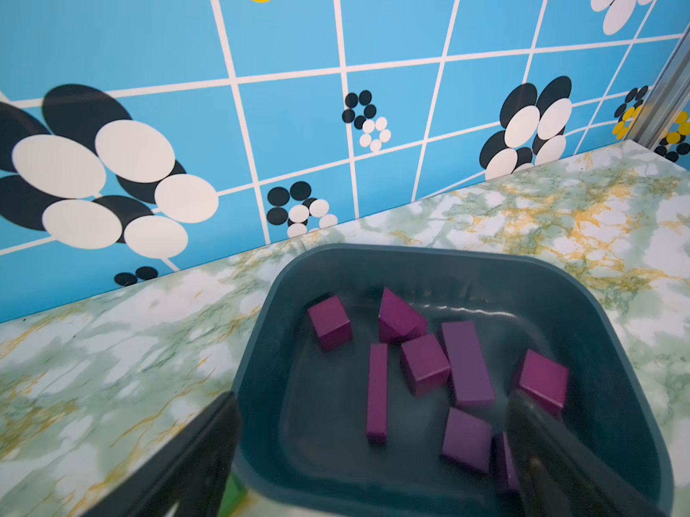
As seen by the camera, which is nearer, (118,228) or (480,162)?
(118,228)

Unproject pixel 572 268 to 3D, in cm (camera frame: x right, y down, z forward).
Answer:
(24.2, 1.0, 29.2)

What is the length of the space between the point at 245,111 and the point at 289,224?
0.437 feet

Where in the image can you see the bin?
(454, 257)

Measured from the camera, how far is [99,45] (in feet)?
0.694

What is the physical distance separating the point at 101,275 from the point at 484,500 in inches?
15.76

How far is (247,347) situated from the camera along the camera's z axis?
0.202 metres

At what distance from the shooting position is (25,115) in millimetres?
228

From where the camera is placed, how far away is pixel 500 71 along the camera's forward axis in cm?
31.3

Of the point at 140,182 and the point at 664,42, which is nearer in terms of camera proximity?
the point at 140,182

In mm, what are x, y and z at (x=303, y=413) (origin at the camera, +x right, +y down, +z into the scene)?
(-31, 112, 236)

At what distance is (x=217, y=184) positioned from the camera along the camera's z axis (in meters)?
0.304

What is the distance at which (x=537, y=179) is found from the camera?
0.386m

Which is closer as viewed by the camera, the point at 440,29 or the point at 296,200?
the point at 440,29

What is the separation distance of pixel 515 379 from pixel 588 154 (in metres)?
0.391

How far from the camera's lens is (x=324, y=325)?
9.79 inches

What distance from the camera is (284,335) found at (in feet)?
0.806

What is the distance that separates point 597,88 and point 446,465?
0.491 meters
